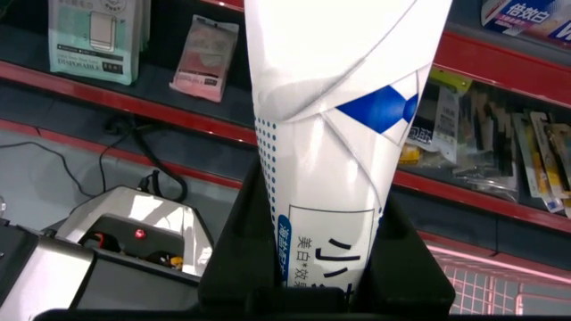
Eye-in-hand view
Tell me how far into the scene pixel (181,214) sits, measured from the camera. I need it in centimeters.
around 89.8 centimeters
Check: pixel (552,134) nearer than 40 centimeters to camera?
no
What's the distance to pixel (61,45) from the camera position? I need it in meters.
around 0.663 meters
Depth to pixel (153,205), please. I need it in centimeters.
around 90.0 centimeters
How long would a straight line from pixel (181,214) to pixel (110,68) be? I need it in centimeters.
around 45.0 centimeters
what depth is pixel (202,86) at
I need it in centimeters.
around 69.0 centimeters
